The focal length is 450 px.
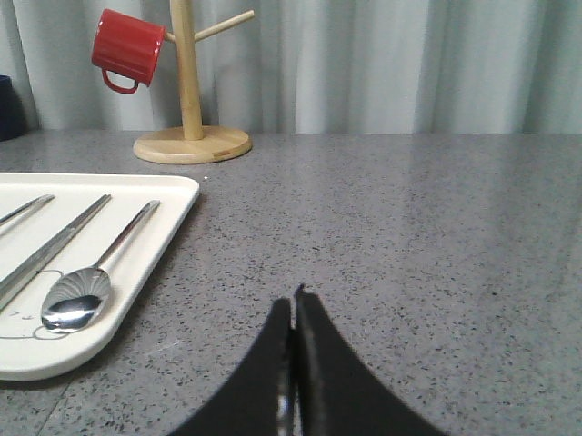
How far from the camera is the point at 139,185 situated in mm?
449

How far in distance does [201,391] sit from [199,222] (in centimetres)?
19.0

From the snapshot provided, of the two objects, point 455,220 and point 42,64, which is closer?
point 455,220

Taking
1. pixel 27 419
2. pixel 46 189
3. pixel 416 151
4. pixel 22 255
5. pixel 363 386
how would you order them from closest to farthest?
1. pixel 363 386
2. pixel 27 419
3. pixel 22 255
4. pixel 46 189
5. pixel 416 151

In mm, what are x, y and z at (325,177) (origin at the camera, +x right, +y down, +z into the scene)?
(41, -33, 491)

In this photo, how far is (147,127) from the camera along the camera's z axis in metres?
0.681

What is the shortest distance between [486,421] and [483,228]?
0.206 meters

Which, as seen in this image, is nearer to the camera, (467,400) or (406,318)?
(467,400)

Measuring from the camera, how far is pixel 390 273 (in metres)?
0.311

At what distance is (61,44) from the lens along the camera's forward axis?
0.636 meters

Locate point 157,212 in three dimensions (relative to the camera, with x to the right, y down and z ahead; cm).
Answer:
(-11.7, 0.4, 40.2)

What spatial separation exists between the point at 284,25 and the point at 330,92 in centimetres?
11.0

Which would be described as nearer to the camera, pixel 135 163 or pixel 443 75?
pixel 135 163

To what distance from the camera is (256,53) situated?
630 mm

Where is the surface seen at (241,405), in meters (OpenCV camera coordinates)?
(-0.007, 0.030, 0.069)

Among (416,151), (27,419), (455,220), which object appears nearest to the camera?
(27,419)

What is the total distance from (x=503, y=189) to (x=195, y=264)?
324 mm

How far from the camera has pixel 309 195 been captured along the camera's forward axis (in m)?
0.444

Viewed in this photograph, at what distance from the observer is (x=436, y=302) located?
28.0 cm

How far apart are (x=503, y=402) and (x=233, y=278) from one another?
0.172 meters

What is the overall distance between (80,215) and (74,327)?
0.160 meters

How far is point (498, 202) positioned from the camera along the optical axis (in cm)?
43.0

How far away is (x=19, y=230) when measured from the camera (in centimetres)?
36.9
